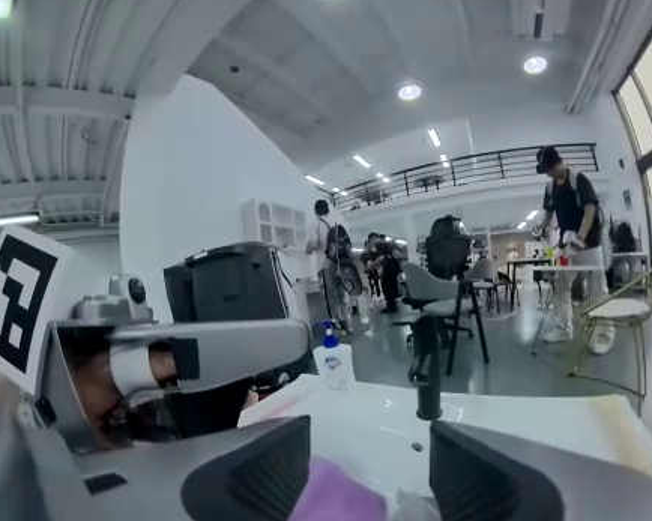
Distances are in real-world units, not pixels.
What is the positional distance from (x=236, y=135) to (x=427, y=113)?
5.044 m

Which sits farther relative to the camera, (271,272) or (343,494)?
(271,272)

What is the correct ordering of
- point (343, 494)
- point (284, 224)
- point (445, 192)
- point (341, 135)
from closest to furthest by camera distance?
point (343, 494), point (284, 224), point (445, 192), point (341, 135)

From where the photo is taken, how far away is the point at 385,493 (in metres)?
0.240

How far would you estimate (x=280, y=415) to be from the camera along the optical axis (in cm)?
38.0

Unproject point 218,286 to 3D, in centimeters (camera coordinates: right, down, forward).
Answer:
(-69.3, 14.4, 143.6)

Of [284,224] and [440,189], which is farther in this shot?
[440,189]

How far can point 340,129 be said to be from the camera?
6.731 meters

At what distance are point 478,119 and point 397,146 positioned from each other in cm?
242.0

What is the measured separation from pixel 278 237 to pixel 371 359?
209.9cm

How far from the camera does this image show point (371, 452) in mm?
287

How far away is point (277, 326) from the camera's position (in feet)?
0.413

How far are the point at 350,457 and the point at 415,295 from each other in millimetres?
1286

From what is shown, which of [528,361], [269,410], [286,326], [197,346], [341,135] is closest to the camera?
[197,346]

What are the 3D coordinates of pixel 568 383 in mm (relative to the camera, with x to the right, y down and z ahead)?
(1305, 611, 668)

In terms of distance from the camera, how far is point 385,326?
278.5cm

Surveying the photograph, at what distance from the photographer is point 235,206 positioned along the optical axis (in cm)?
292.2

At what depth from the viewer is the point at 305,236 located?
3.607 meters

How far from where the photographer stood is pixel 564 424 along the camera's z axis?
0.149 meters

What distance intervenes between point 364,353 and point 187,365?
2.045 meters

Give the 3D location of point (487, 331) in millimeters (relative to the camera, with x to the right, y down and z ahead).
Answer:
(1629, 668, 1843)

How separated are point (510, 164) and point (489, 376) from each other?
5.861 metres
